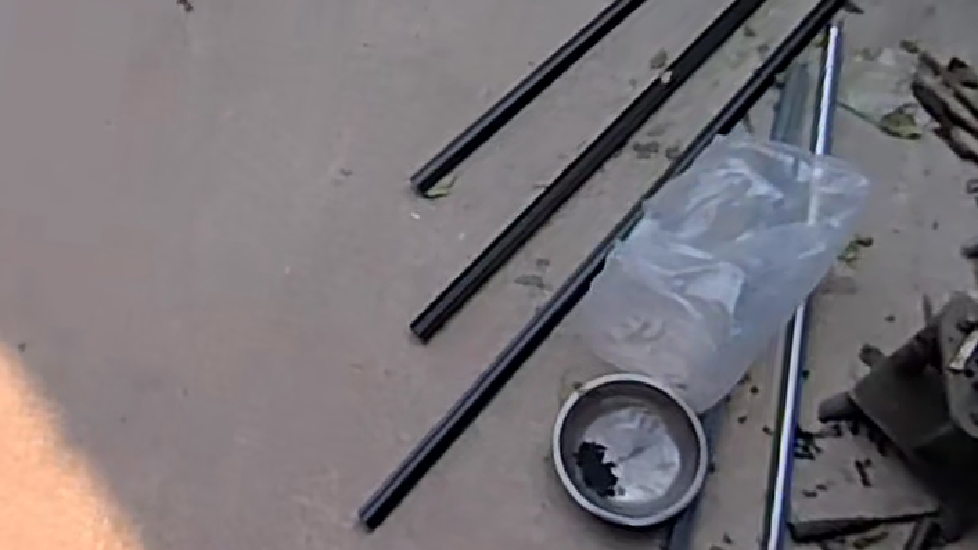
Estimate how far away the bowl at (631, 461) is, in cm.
143.6
